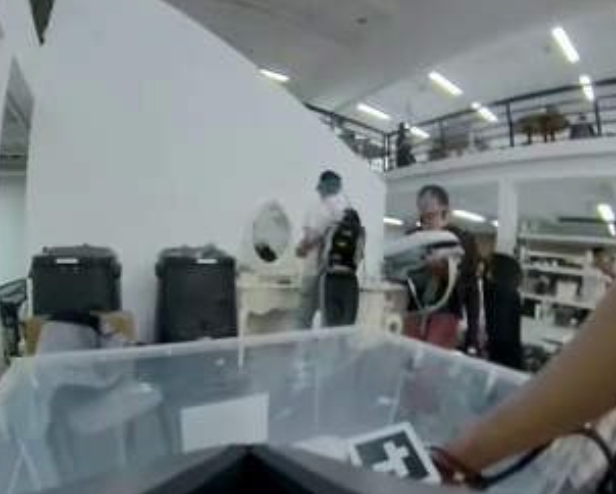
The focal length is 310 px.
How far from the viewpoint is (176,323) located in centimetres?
186.6

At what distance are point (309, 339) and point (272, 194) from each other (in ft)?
8.972

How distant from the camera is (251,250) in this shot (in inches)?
117.53

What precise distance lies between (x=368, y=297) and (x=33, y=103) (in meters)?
3.712

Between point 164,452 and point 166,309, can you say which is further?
point 166,309

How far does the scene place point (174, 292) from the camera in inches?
74.22

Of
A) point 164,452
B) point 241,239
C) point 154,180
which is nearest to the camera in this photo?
point 164,452

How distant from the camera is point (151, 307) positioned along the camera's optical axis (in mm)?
2370

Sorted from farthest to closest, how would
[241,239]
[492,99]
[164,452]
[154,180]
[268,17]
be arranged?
[492,99] → [268,17] → [241,239] → [154,180] → [164,452]

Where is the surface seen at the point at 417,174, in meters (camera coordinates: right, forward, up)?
(2.057, 5.879, 1.372)

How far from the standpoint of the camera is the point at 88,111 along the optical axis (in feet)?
6.890

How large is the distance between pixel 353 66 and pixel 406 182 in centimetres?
335.7

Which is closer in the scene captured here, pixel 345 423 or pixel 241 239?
pixel 345 423

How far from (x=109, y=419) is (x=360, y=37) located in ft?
25.437

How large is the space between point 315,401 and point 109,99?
9.299 ft

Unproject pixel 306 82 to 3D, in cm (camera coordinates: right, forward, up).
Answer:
(9.2, 806.0, 440.5)

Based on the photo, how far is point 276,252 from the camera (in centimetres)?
318.4

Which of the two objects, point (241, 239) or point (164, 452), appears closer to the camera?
point (164, 452)

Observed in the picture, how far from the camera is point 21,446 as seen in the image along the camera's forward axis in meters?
0.187

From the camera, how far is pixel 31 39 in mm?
1527

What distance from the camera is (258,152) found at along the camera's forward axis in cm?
306.4

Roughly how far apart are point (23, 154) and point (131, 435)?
5152mm

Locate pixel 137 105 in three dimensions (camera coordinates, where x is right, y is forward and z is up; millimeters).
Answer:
(-1410, 2347, 1291)
